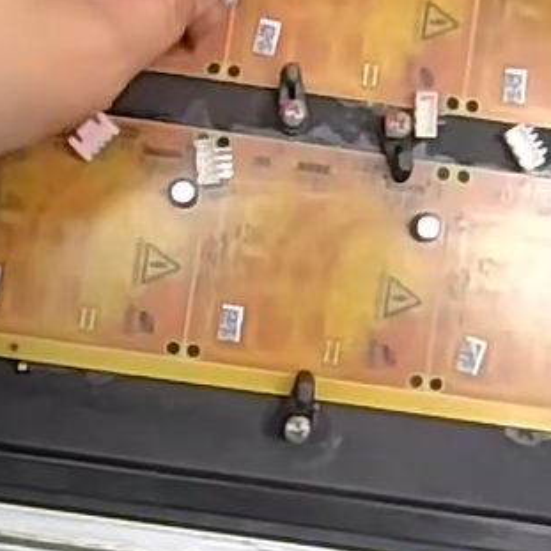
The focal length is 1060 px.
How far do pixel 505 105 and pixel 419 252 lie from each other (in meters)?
0.051

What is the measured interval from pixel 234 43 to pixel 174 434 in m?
0.116

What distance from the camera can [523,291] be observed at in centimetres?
31.1

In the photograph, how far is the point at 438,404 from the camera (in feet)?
1.022

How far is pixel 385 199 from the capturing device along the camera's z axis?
1.016 feet

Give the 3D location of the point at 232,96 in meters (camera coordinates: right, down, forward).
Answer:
(-0.013, -0.053, 0.311)

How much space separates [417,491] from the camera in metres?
0.312

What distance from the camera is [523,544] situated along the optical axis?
307mm

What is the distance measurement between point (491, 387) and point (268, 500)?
7.3cm

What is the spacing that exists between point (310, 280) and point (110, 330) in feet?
0.197

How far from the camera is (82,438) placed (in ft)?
1.008

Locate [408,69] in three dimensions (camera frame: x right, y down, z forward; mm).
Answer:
(40, -61, 310)

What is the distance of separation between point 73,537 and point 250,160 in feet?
0.393

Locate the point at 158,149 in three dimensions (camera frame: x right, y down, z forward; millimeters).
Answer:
(-34, -37, 309)

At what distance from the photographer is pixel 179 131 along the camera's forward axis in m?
0.309

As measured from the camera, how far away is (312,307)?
0.311 meters

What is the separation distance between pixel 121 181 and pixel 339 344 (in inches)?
3.14

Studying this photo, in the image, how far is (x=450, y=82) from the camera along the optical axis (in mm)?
310
